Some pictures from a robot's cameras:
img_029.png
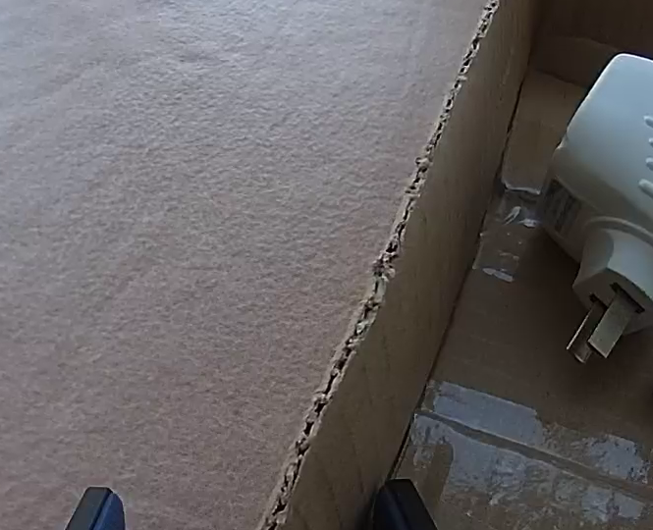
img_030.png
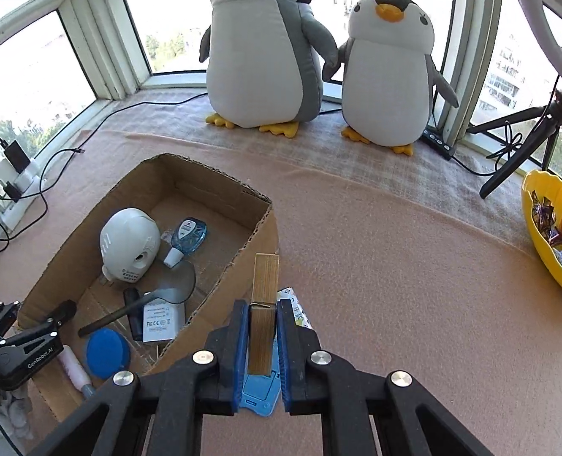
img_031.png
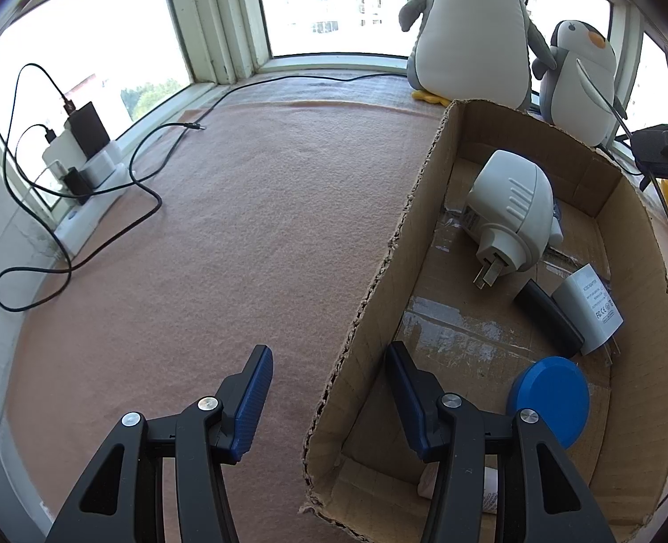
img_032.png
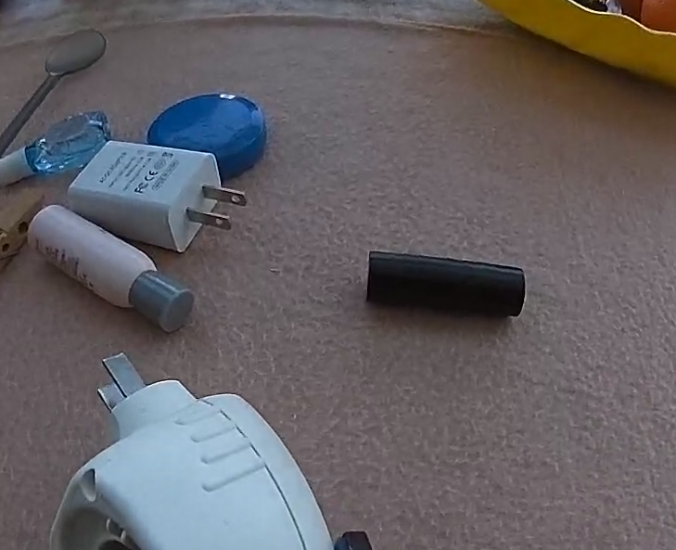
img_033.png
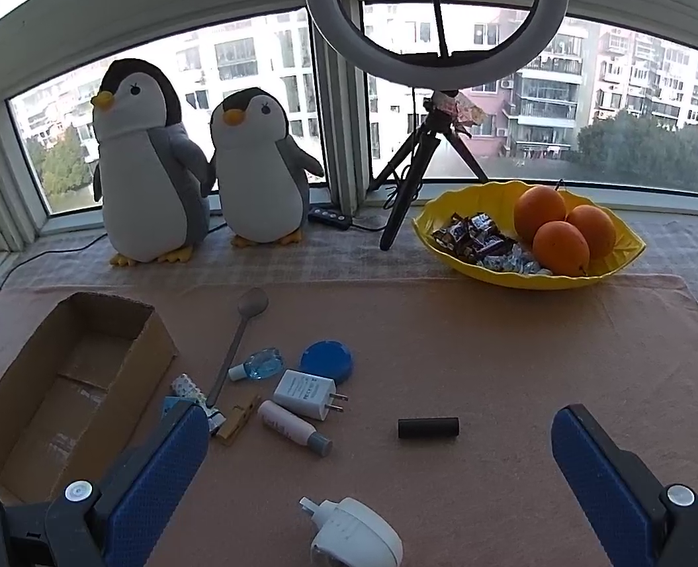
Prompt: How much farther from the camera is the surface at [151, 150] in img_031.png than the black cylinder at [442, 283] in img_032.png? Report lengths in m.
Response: 0.106

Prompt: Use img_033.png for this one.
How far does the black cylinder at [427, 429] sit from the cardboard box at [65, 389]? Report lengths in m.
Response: 0.407

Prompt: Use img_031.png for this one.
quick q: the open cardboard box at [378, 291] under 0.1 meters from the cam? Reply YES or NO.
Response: YES.

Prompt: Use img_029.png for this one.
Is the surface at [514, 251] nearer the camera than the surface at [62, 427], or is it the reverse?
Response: surface at [62, 427]

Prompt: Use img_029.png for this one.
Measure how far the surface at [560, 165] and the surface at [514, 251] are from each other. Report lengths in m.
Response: 0.039

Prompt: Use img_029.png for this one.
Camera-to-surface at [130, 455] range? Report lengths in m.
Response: 0.133

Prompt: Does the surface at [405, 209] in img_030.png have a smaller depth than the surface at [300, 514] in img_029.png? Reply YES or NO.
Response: NO.

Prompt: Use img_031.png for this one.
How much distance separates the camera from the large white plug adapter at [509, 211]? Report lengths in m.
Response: 0.111

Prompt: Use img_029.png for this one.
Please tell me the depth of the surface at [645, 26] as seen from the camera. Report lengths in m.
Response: 0.198

